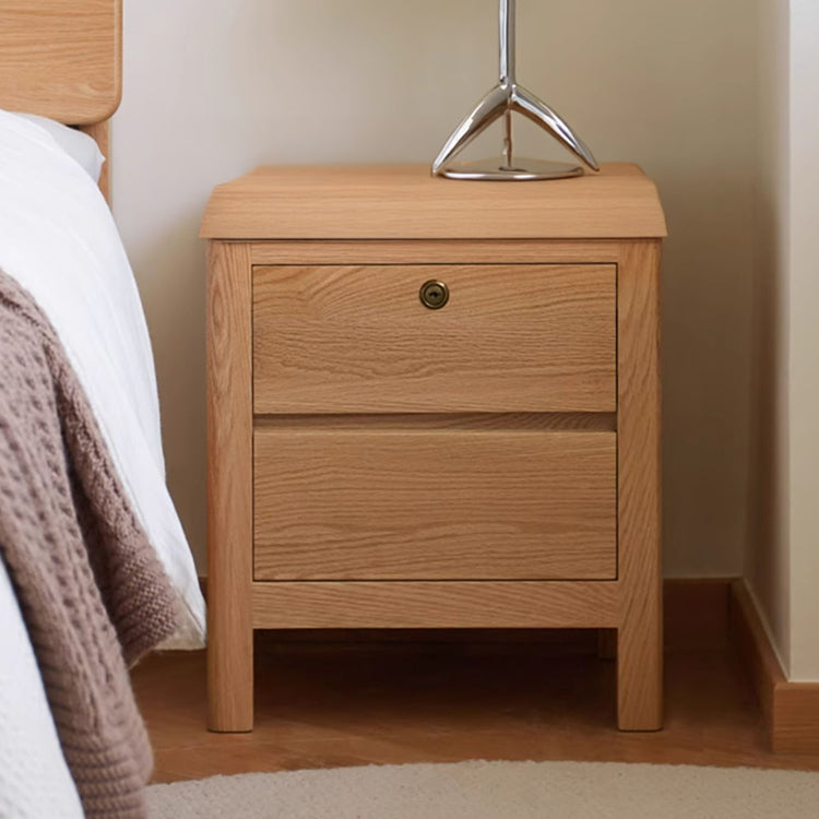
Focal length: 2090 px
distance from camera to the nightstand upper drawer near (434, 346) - 6.9 ft
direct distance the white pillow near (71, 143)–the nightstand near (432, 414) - 1.5 ft
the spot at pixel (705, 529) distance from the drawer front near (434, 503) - 1.7 ft
